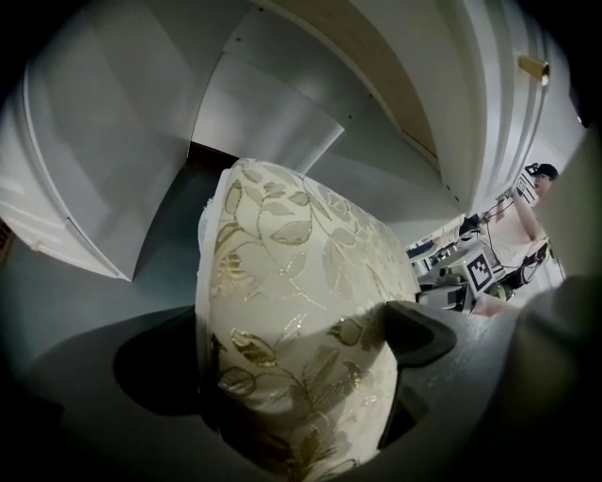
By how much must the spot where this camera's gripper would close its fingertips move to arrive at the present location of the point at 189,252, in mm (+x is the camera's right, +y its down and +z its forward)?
(-354, -10, 267)

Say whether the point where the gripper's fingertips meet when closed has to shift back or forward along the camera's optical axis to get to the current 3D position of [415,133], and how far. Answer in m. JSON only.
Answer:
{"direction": "forward", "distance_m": 0.141}

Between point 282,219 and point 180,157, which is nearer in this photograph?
point 282,219

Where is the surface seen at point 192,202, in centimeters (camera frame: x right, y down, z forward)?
(-40.5, -13.6, 45.0)

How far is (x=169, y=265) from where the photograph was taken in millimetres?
322

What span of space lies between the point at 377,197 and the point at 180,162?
0.753 metres

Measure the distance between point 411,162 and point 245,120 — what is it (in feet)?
2.061

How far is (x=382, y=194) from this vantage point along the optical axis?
37.6 cm

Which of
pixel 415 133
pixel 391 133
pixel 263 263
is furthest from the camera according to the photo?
pixel 391 133

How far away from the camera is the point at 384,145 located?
38.4cm

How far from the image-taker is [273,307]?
80 mm

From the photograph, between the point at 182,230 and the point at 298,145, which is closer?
the point at 182,230

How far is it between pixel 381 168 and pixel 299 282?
1.520ft

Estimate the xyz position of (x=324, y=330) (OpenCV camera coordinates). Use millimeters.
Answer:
(17, 64, 87)

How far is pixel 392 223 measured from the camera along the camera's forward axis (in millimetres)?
340

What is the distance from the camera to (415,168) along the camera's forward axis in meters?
0.297

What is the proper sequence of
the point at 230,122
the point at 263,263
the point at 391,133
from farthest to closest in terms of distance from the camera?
1. the point at 230,122
2. the point at 391,133
3. the point at 263,263

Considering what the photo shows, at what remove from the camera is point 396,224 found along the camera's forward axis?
0.331 meters

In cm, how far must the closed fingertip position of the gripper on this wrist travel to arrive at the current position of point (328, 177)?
59.0

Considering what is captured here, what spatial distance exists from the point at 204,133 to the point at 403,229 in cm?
81.8

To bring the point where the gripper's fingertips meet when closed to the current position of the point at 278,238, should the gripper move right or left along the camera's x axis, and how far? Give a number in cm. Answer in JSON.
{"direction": "left", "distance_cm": 2.3}

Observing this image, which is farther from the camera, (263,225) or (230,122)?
(230,122)

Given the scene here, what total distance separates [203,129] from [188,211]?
37.1 centimetres

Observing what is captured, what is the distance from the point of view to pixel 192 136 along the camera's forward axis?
45.4cm

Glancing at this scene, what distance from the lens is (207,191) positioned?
51.2cm

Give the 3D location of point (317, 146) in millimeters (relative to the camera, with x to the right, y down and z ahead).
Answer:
(85, -458, 626)

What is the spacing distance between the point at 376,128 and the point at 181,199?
77.3cm
